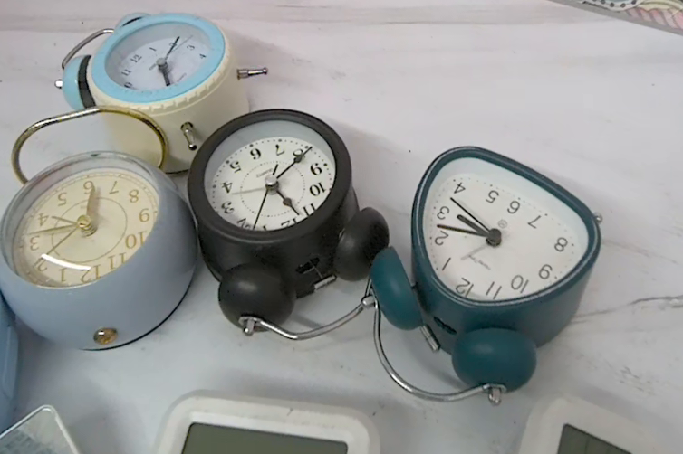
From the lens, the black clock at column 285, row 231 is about 28.3 centimeters away.
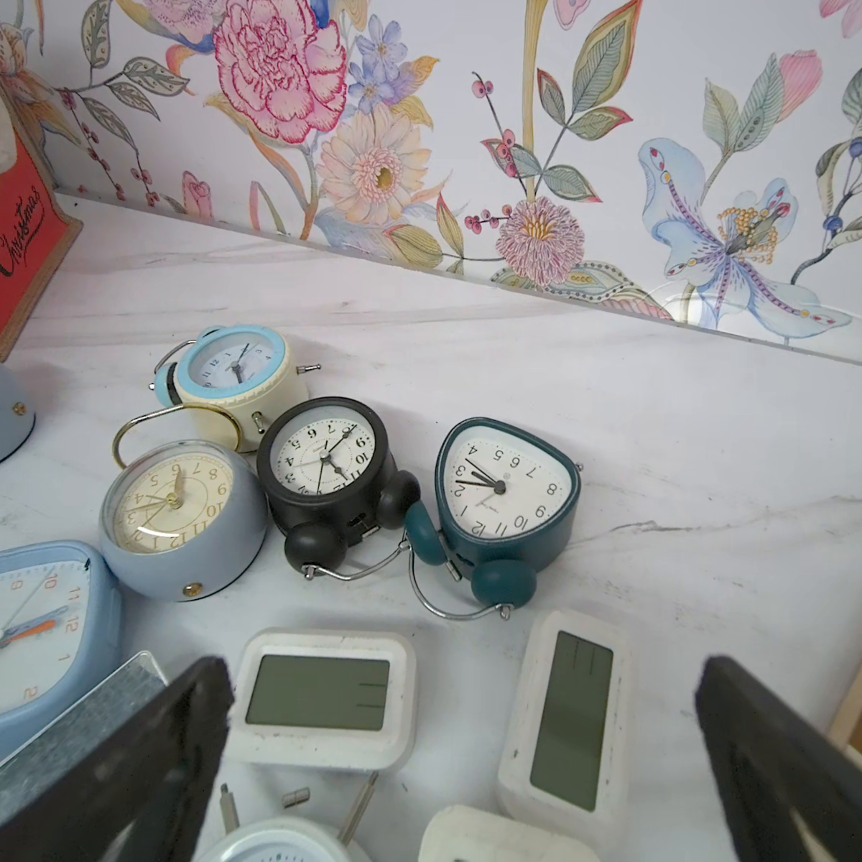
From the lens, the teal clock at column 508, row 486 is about 28.2 centimeters away.
